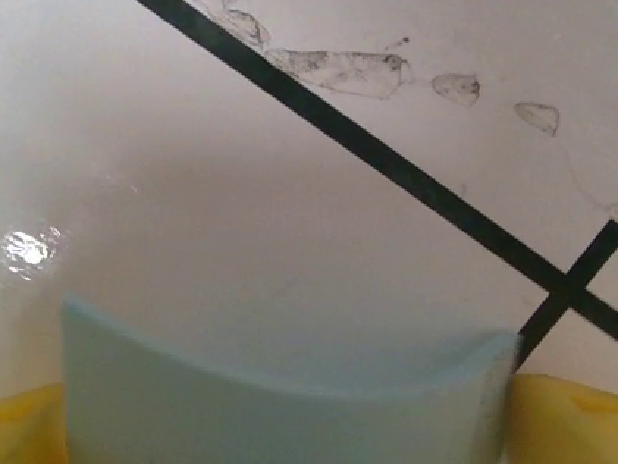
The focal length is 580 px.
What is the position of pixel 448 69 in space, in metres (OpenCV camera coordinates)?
(0.020, -0.024, 0.084)

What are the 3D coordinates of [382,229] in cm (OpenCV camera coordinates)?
(1.1, 0.0, 8.9)

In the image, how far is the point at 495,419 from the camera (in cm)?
9.6

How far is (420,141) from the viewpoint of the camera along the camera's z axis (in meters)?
0.09

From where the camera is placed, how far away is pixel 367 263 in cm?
9.0

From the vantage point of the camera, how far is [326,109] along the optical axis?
8.5 cm

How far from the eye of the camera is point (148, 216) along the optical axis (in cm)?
8.8

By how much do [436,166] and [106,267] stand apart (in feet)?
0.17

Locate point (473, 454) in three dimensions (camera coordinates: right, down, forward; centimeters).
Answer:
(2.6, 3.5, 9.5)

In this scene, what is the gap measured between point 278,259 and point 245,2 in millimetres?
38

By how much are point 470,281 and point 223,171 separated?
42 millimetres

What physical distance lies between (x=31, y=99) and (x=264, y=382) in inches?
2.19

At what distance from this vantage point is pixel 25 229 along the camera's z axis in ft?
0.29

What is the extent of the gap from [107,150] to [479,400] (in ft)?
0.23

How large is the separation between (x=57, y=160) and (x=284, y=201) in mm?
35

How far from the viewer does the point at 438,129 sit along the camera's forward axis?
8.6cm

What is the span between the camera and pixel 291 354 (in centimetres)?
9.3

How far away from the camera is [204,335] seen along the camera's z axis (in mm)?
92
